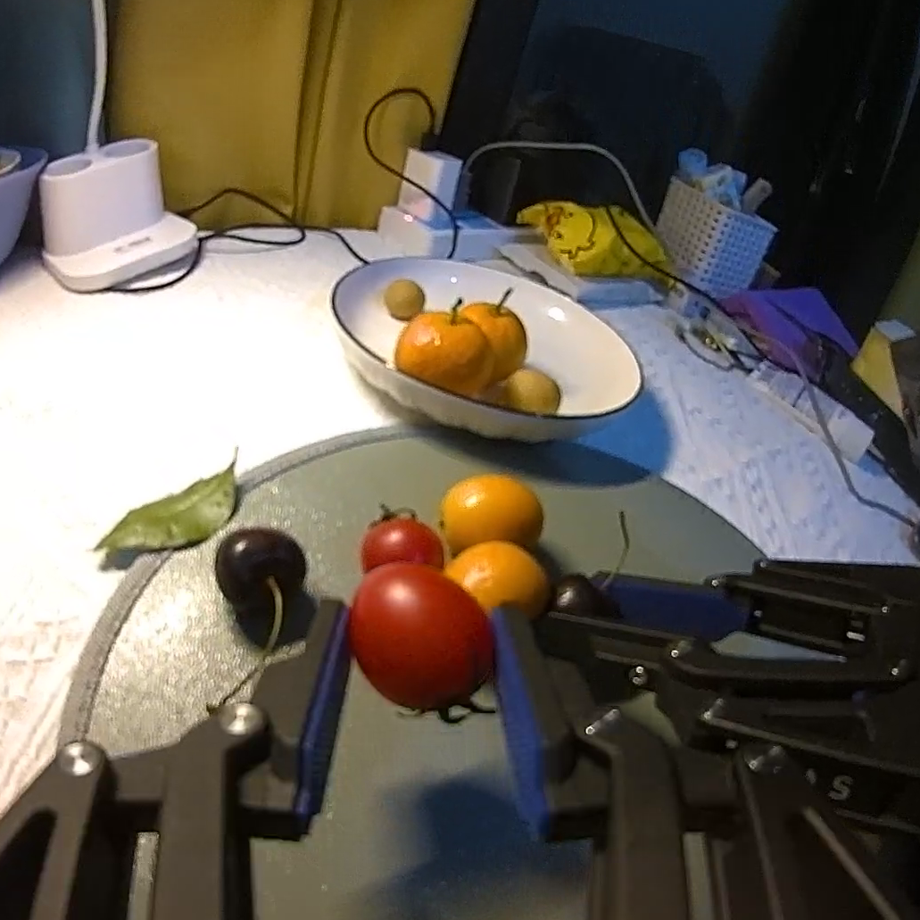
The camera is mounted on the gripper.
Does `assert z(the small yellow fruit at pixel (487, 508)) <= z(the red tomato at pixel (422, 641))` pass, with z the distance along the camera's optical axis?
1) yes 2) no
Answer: 2
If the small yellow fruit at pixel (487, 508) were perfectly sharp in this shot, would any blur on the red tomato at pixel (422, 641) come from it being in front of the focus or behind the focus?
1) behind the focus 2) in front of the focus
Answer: 2
